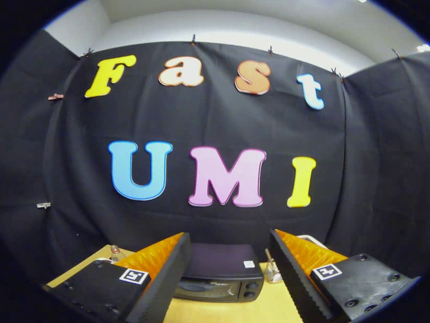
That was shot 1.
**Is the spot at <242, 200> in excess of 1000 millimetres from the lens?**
nope

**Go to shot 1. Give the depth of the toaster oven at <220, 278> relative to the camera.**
Close to 355 millimetres.

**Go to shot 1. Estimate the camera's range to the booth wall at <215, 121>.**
Roughly 846 millimetres.

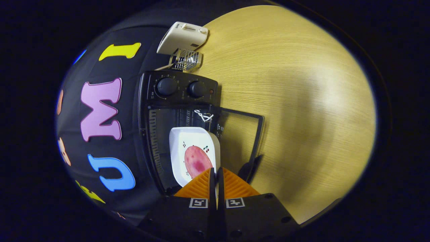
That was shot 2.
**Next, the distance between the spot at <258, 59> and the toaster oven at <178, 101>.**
Around 193 millimetres.

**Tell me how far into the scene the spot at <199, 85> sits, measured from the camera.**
Estimated at 199 millimetres.

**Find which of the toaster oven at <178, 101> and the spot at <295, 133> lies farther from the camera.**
the toaster oven at <178, 101>

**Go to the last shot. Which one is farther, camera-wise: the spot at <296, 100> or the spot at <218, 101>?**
The spot at <218, 101>.

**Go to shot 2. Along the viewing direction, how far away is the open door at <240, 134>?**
It's roughly 238 millimetres from the lens.

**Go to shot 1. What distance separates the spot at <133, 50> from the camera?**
About 848 millimetres.

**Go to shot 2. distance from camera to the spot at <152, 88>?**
Depth: 155 millimetres.

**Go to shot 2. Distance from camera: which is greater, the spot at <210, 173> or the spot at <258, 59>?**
The farther one is the spot at <258, 59>.

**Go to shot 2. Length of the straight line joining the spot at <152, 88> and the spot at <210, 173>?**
approx 178 millimetres

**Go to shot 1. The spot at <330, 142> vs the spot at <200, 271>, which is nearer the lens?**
The spot at <200, 271> is nearer the lens.

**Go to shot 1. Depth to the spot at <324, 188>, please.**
Estimated at 852 millimetres.

